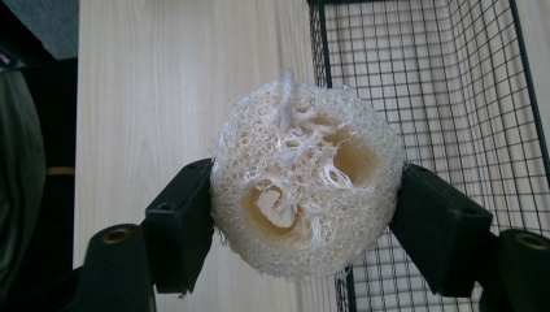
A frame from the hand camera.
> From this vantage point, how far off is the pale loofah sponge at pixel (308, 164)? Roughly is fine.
I'd estimate 7 cm.
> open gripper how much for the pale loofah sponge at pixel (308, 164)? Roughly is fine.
Something like 5 cm.
